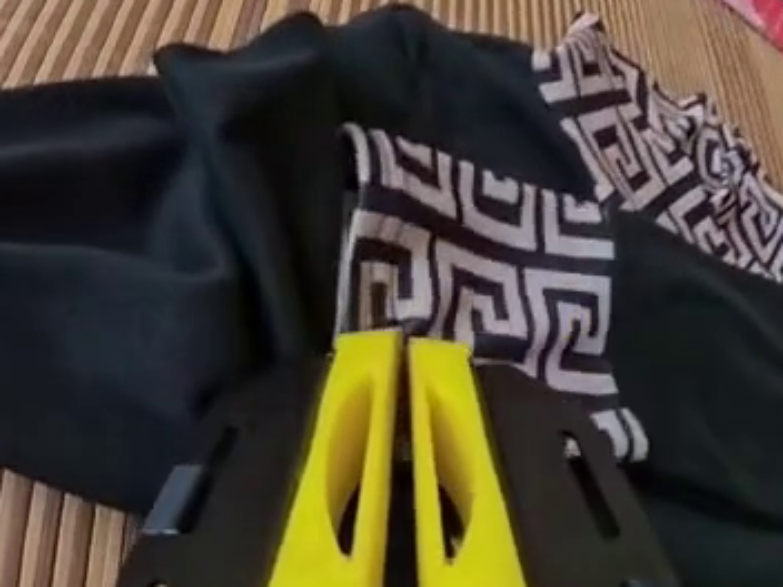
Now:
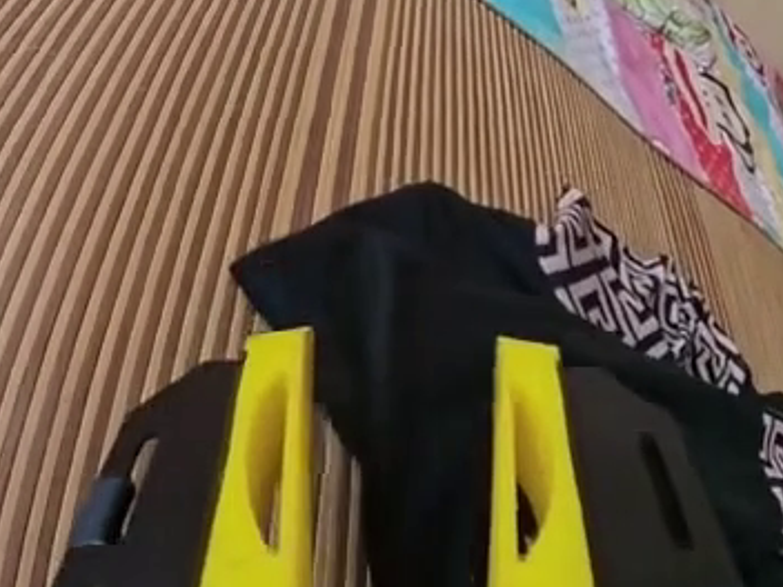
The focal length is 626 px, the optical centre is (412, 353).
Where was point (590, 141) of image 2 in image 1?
out of view
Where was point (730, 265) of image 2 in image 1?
out of view
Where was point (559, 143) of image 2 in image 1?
out of view
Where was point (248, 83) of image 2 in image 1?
out of view
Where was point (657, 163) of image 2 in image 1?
out of view
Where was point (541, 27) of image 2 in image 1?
out of view
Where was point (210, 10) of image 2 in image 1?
out of view
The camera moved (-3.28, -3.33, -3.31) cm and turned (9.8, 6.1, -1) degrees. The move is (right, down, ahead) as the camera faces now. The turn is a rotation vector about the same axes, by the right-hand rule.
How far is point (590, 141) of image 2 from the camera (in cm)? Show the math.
Same point in image 1: out of view, so can't triangulate
Depth by eye ~ 47.0 cm
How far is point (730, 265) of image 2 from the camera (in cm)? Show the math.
Same point in image 1: out of view, so can't triangulate
Depth by eye ~ 56.2 cm
